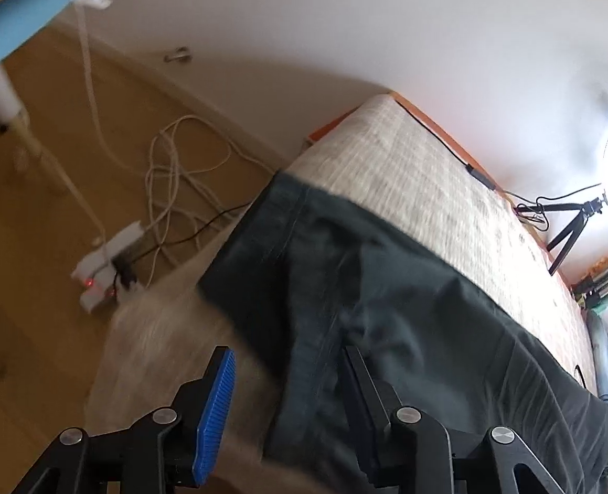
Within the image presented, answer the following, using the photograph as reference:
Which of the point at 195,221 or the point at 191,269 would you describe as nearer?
the point at 191,269

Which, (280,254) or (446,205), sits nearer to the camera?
(280,254)

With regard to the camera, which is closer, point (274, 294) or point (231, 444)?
point (231, 444)

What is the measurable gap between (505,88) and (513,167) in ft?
0.559

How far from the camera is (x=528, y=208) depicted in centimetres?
56.2

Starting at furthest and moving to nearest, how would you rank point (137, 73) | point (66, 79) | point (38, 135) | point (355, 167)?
point (137, 73) > point (66, 79) > point (38, 135) > point (355, 167)

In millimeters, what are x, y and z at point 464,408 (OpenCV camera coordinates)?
(115, 111, 187)

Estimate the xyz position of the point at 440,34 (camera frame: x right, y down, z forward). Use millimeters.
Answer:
(259, -401, 470)

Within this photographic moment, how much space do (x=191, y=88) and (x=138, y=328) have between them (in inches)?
31.20

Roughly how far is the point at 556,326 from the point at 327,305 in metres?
0.476

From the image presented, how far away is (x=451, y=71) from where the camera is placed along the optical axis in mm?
508

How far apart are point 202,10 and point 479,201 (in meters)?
0.720

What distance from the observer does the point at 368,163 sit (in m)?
0.311

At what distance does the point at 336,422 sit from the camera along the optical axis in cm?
13.4

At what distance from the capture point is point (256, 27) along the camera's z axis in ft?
1.929

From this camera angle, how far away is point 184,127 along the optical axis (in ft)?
2.381

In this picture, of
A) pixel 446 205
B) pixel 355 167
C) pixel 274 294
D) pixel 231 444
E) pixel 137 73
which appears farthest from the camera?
pixel 137 73

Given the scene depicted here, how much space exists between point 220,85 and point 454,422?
810 millimetres

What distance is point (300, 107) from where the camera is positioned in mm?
682

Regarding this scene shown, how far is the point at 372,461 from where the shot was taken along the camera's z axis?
62 mm

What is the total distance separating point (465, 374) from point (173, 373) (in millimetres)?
200

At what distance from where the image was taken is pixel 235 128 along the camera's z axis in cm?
76.8

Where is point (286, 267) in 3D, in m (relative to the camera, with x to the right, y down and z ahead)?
(-0.009, 0.011, 0.167)
